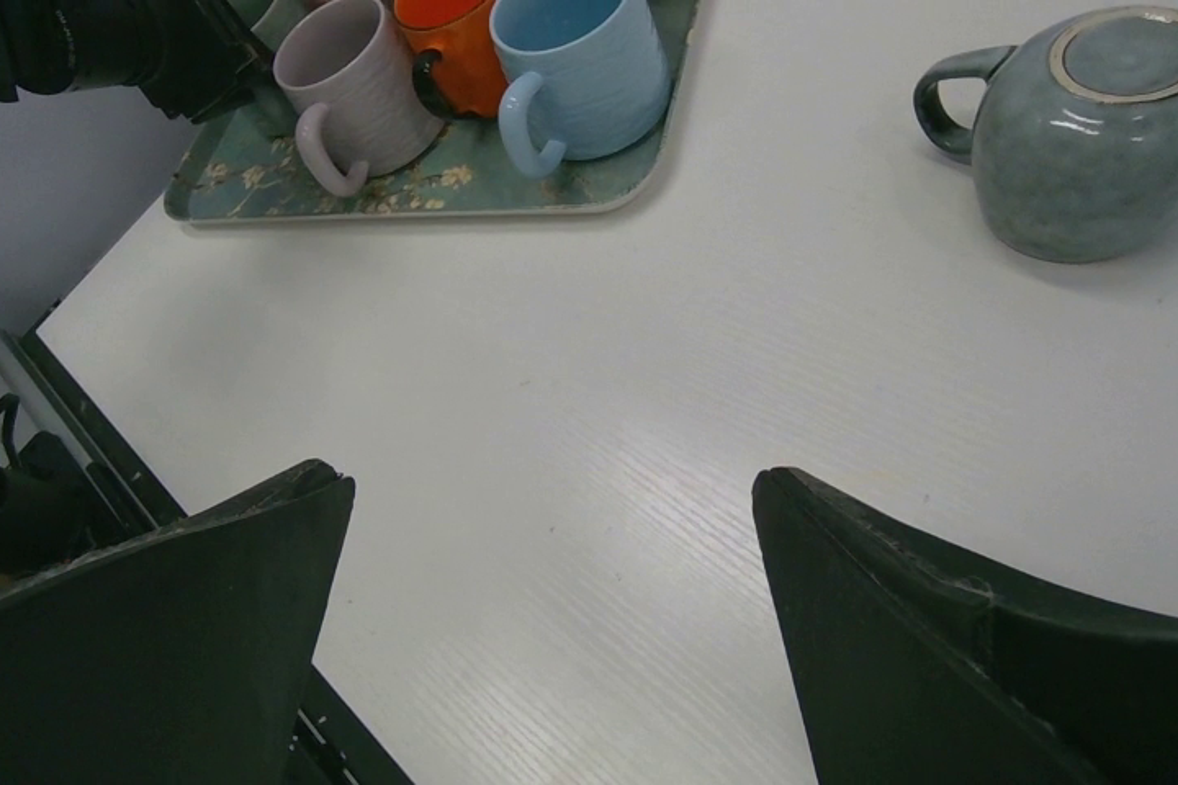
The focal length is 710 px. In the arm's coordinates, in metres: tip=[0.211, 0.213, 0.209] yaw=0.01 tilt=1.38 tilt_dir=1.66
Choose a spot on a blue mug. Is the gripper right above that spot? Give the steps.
Blue mug: pixel (580, 48)
Spot straight below the gripper: (717, 630)
Offset right in the picture ≈ -0.032 m
Offset up in the picture ≈ 0.299 m
Picture right, in the arm's axes = (cos(yaw), sin(yaw)) = (cos(0.01), sin(0.01)) = (1.000, 0.010)
Picture up, in the arm's axes = (-sin(yaw), cos(yaw)) = (-0.010, 1.000)
Move = offset right * picture right + offset up * picture up = -0.032 * (1.000, 0.010) + 0.299 * (-0.010, 1.000) = (-0.035, 0.299) m
New position = tip + move = (0.211, 0.213) + (-0.035, 0.299) = (0.176, 0.512) m
Distance to move = sqrt((-0.035)^2 + 0.299^2) = 0.301 m
Lined up (within 0.02 m)? 0.301 >= 0.02, so no
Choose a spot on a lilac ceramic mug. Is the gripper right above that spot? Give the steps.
Lilac ceramic mug: pixel (349, 102)
Spot straight below the gripper: (717, 630)
Offset right in the picture ≈ -0.199 m
Offset up in the picture ≈ 0.337 m
Picture right, in the arm's axes = (cos(yaw), sin(yaw)) = (cos(0.01), sin(0.01)) = (1.000, 0.010)
Picture up, in the arm's axes = (-sin(yaw), cos(yaw)) = (-0.010, 1.000)
Move = offset right * picture right + offset up * picture up = -0.199 * (1.000, 0.010) + 0.337 * (-0.010, 1.000) = (-0.202, 0.335) m
New position = tip + move = (0.211, 0.213) + (-0.202, 0.335) = (0.009, 0.548) m
Distance to move = sqrt((-0.202)^2 + 0.335^2) = 0.391 m
Lined up (within 0.02 m)? 0.391 >= 0.02, so no
